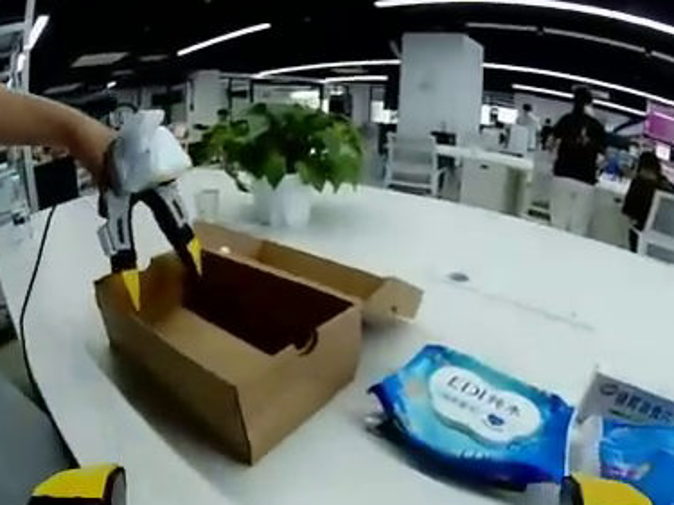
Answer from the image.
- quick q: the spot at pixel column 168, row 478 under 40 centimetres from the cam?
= Yes.
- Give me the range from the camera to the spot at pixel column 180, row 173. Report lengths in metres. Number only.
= 0.358
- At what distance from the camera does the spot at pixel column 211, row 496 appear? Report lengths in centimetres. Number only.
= 23.6
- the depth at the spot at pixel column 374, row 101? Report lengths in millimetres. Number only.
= 5685
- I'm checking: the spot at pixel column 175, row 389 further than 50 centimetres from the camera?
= No.
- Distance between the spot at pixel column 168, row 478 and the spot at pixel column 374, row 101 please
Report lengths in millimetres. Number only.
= 6064
